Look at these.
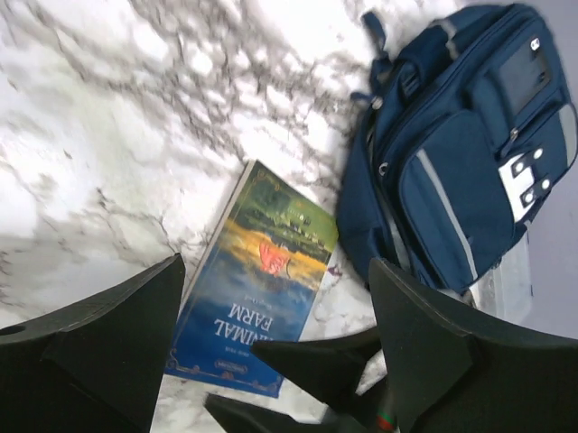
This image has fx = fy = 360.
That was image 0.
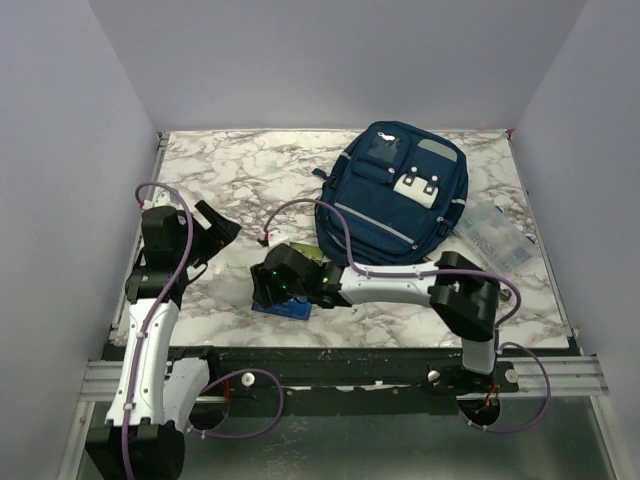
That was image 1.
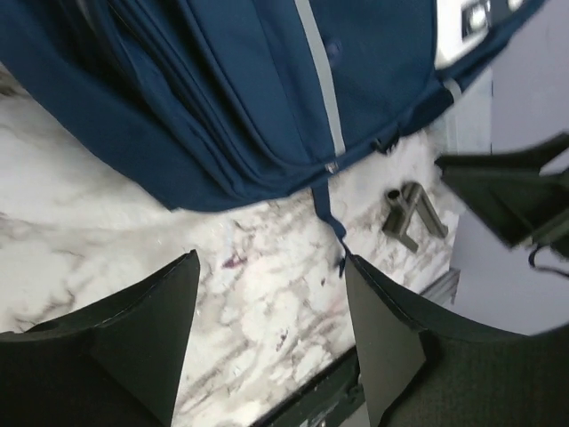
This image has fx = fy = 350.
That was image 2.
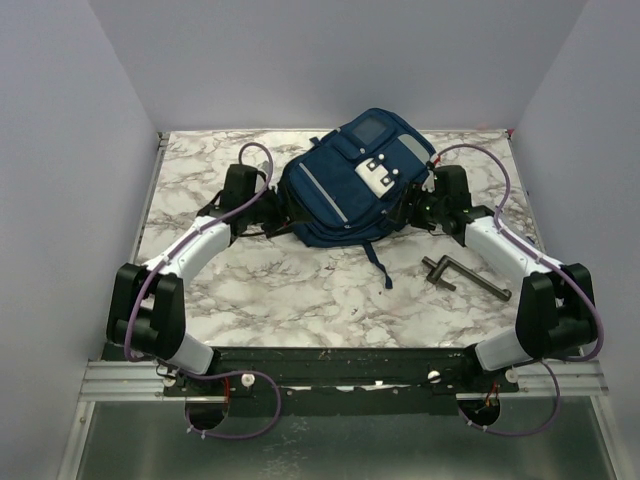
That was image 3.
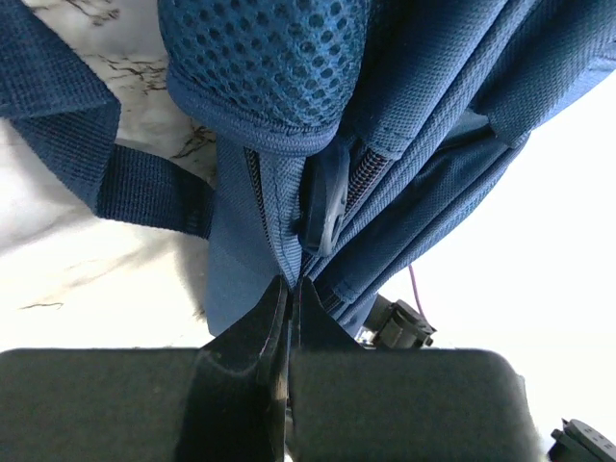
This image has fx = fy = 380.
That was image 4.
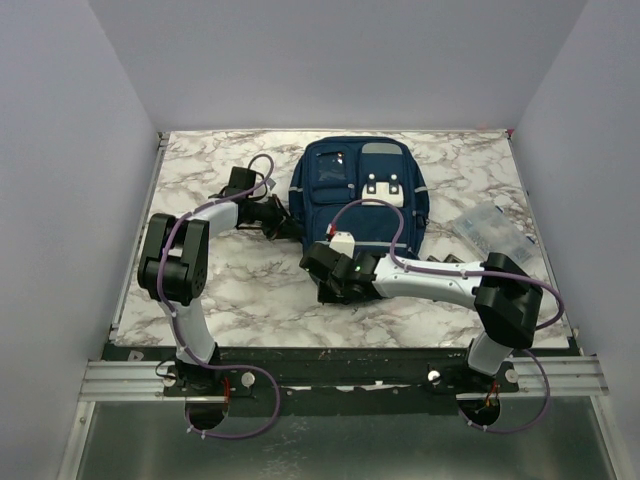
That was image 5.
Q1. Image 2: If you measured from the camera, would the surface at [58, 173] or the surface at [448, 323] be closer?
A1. The surface at [448, 323]

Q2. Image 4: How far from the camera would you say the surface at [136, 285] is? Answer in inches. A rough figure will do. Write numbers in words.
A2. Seven inches

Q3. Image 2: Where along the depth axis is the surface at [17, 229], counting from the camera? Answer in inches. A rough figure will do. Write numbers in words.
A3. Seven inches

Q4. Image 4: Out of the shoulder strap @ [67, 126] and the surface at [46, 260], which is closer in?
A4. The shoulder strap @ [67, 126]

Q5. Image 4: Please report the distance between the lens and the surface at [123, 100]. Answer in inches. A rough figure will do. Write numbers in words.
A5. Five inches

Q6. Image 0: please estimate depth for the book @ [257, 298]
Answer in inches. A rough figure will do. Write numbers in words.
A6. Fourteen inches

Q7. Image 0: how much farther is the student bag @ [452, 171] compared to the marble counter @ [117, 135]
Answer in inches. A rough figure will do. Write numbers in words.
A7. Six inches

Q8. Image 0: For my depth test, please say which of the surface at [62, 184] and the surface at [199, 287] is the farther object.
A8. The surface at [199, 287]

